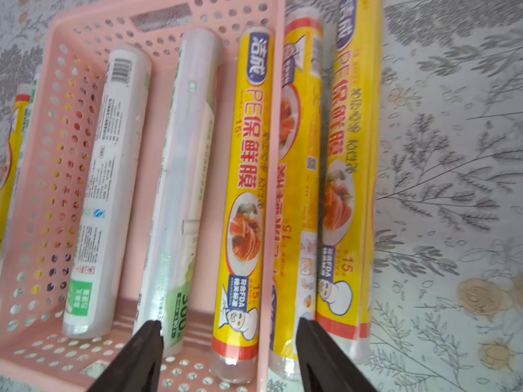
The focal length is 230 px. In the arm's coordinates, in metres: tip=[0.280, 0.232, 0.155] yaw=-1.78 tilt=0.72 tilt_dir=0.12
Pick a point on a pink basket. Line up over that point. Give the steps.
Pink basket: pixel (54, 362)
Spot straight below the gripper: (258, 303)
Gap right in the image ~ -0.186 m
Gap up in the image ~ -0.058 m
Image right, in the arm's axes = (cos(yaw), sin(yaw)) = (cos(-1.78), sin(-1.78)) = (-0.208, -0.978)
Image up, in the arm's axes = (-sin(yaw), cos(yaw)) = (0.978, -0.208)
Move = gap right * image right + gap up * image up = -0.186 * (-0.208, -0.978) + (-0.058) * (0.978, -0.208) = (-0.018, 0.194) m
Target = tip + move = (0.280, 0.232) + (-0.018, 0.194) = (0.262, 0.426) m
Distance to move = sqrt((-0.018)**2 + 0.194**2) = 0.195 m
Already lined up (within 0.02 m)? 0.195 >= 0.02, so no
